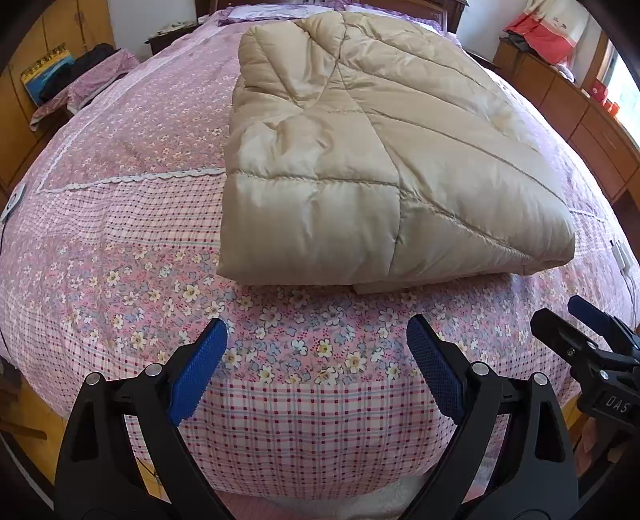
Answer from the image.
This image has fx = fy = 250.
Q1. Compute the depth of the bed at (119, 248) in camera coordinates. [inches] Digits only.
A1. 6.3

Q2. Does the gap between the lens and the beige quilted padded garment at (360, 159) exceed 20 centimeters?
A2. No.

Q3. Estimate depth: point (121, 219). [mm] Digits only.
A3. 174

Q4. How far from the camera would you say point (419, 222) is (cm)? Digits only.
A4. 9.8

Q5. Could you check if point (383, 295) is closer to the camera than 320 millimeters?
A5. Yes.

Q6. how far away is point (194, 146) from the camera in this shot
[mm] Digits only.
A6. 226

